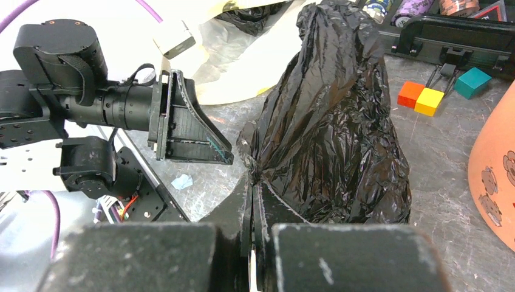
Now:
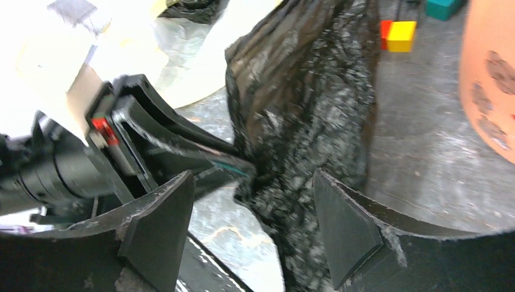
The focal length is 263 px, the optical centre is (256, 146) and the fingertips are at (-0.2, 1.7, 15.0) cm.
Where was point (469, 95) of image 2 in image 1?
[479, 174]
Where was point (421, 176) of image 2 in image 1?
[418, 227]
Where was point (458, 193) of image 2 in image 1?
[446, 250]
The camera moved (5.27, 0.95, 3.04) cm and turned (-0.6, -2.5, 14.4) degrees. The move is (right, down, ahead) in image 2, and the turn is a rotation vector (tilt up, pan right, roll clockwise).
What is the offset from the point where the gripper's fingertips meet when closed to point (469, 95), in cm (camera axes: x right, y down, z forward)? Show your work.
Match in image 1: (479, 174)
Lens distortion: small
With the camera's turn undone = (479, 174) rotated by (0.6, 2.5, -14.4) degrees = (499, 112)
Shift in x = 499 - 469 = 30 px
Pixels from centre = 499 - 256 = 243 px
Depth = (focal length * move right - pixels from centre * move ahead) / shift = (263 * 5.27 - 243 * 3.04) / 30 = (1386.01 - 738.72) / 30 = 647.29 / 30 = 21.6 cm
Right of the camera ~ 17.7 cm
Down from the camera ~ -4.3 cm
Offset = (right, down, depth) - fingertips = (17.7, -4.3, 21.6) - (-0.2, 1.7, 15.0) = (17.9, -6.0, 6.6) cm
Between the fingers? no
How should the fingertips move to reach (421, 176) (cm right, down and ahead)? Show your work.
Match in image 1: (418, 227)
Lens distortion: small
With the camera's turn undone = (418, 227) rotated by (0.6, 2.5, -14.4) degrees = (449, 181)
Shift in x = 449 - 421 = 28 px
Pixels from centre = 449 - 256 = 193 px
Depth = (focal length * move right - pixels from centre * move ahead) / shift = (263 * 5.27 - 193 * 3.04) / 28 = (1386.01 - 586.72) / 28 = 799.29 / 28 = 28.5 cm
Right of the camera ~ 18.1 cm
Down from the camera ~ 3.2 cm
Offset = (right, down, depth) - fingertips = (18.1, 3.2, 28.5) - (-0.2, 1.7, 15.0) = (18.3, 1.5, 13.5) cm
Between the fingers? no
